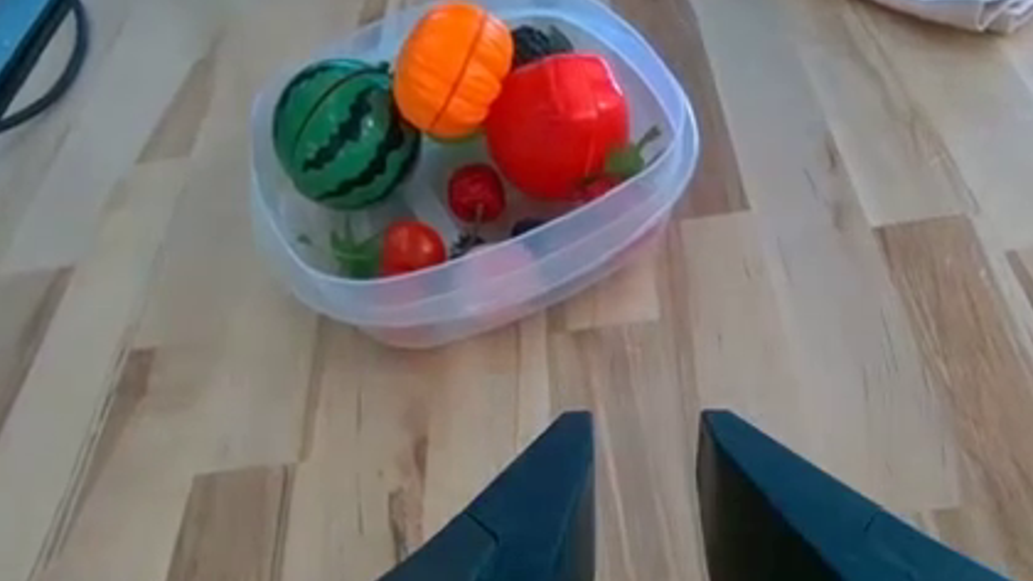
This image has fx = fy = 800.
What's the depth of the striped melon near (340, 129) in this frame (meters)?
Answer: 0.300 meters from the camera.
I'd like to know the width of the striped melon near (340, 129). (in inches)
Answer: Close to 1.9 inches.
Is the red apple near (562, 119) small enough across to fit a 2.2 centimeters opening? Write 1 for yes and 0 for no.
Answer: 0
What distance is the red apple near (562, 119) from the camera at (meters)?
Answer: It's 0.293 meters away.
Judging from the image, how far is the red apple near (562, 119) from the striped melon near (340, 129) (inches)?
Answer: Around 3.3 inches.
